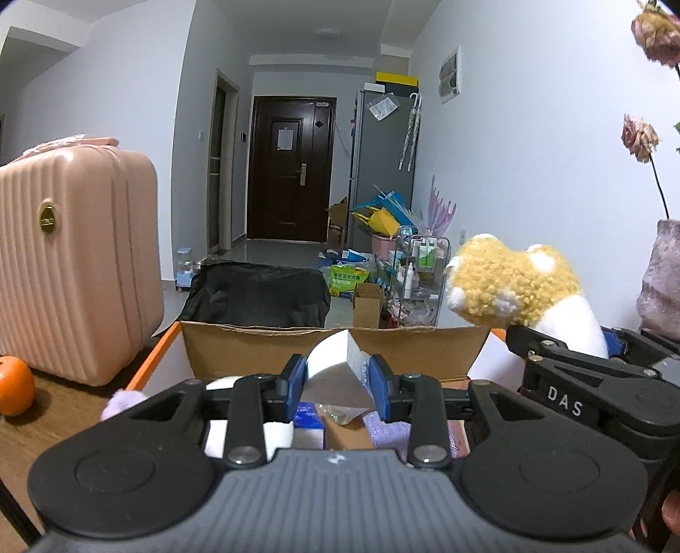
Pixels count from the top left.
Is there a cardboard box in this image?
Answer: Yes.
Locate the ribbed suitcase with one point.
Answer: (72, 272)
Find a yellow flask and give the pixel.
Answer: Not visible.
